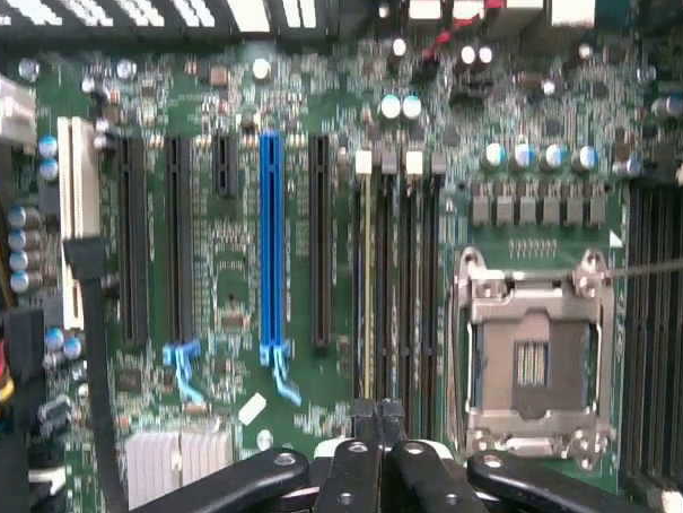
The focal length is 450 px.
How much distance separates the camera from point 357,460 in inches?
4.02

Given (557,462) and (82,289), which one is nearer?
(82,289)

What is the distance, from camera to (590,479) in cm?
20.3

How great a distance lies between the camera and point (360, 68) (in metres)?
0.197

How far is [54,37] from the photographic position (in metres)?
0.192

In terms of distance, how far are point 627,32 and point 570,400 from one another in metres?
0.168

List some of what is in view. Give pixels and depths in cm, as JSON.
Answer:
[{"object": "ram", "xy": [367, 285], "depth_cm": 19.7}, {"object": "bare processor socket", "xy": [533, 363], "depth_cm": 19.9}]

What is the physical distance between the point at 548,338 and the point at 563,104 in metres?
0.105

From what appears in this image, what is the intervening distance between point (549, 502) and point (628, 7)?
20.7cm

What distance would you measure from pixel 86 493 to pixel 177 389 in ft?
0.214

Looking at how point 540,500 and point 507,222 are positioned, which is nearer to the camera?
point 540,500

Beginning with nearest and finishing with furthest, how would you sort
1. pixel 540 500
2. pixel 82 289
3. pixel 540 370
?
pixel 540 500 → pixel 82 289 → pixel 540 370

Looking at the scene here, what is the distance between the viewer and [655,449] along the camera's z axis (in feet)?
0.660

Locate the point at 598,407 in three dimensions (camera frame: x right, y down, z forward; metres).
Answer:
(0.118, 0.069, 0.200)

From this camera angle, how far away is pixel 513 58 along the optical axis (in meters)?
0.197

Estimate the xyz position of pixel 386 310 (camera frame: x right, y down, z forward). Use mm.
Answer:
(20, 24, 198)

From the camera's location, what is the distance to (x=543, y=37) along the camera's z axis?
0.594 feet

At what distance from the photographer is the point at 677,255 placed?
0.656 feet
